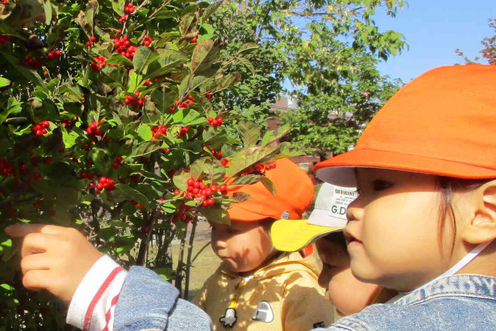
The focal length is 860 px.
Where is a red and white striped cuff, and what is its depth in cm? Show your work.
Location: (97, 297)
Edges: (84, 330), (111, 259)
Apparent span = sqrt((111 - 84)^2 + (330 - 259)^2) = 76 px
True span ≈ 6.1 cm
Depth = focal length * true span / apparent span = 860 * 6.1 / 76 = 69.0 cm
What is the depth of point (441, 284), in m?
0.71
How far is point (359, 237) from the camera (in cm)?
75.0
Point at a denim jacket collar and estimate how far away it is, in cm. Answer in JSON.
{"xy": [471, 289], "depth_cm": 70.6}
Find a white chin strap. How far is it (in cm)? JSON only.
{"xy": [487, 244], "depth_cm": 72.1}
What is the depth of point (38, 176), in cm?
90.9
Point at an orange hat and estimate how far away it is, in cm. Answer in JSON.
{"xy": [481, 138], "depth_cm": 69.9}
